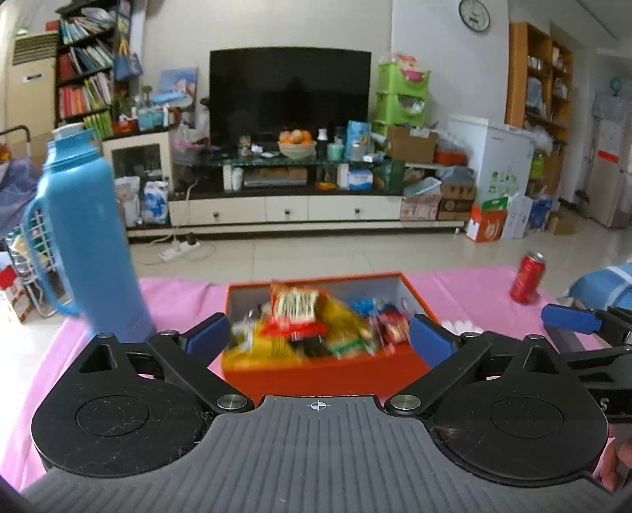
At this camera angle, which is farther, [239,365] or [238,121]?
[238,121]

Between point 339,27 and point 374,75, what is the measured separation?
46.5 centimetres

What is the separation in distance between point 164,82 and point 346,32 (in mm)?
1358

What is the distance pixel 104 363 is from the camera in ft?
0.237

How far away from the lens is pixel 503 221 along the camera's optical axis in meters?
1.786

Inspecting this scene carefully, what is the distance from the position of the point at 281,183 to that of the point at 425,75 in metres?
1.273

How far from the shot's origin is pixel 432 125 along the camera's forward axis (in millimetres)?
2024

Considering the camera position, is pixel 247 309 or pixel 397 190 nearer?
pixel 247 309

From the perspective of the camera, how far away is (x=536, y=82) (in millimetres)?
1846

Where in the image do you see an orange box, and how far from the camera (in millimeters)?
(316,375), 310 millimeters

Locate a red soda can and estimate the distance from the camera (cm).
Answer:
[527, 278], 53.6 cm

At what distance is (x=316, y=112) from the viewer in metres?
1.646

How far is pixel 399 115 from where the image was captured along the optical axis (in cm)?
178.6

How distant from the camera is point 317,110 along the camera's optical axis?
164.1 cm

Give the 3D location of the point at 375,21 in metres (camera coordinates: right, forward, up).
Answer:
(0.394, 1.694, 1.700)

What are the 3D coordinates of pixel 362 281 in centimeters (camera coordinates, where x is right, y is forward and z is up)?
(6.5, 47.0, -5.1)

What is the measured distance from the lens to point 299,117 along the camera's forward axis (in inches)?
64.90

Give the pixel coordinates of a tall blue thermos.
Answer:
[89, 245]

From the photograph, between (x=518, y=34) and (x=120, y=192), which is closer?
(x=120, y=192)

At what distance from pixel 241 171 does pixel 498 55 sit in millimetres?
2429
